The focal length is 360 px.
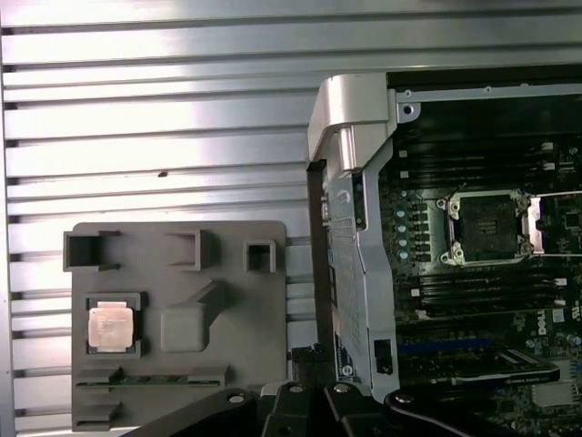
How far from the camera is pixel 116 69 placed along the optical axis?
1.249 ft

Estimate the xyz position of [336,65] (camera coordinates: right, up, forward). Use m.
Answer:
(0.050, 0.169, 0.387)

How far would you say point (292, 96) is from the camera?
0.384 metres

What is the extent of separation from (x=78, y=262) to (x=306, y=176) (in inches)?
9.44

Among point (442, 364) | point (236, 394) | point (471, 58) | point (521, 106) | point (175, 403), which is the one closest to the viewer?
point (236, 394)

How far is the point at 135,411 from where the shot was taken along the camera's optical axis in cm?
36.4

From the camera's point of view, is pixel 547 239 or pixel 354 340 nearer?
pixel 354 340

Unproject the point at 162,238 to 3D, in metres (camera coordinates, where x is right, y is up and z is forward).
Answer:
(-0.130, -0.016, 0.371)

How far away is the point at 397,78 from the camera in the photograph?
0.214 meters

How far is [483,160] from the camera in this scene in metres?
0.366

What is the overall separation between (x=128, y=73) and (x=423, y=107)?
311mm

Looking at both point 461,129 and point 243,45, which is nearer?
point 461,129

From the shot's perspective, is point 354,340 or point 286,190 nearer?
point 354,340

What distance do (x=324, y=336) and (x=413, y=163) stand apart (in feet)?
0.643

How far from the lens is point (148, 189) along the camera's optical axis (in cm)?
37.8

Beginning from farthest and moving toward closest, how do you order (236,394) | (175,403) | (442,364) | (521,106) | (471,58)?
(471,58) → (175,403) → (442,364) → (521,106) → (236,394)

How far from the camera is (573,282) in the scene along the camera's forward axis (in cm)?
36.9

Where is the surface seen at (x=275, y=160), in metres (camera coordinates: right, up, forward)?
(-0.014, 0.065, 0.382)

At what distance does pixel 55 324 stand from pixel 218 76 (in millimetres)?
311

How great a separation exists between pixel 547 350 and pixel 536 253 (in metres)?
0.102

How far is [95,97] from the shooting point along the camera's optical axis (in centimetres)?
37.9

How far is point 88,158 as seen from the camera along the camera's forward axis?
376mm

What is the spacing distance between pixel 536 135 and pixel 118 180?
43.4 centimetres
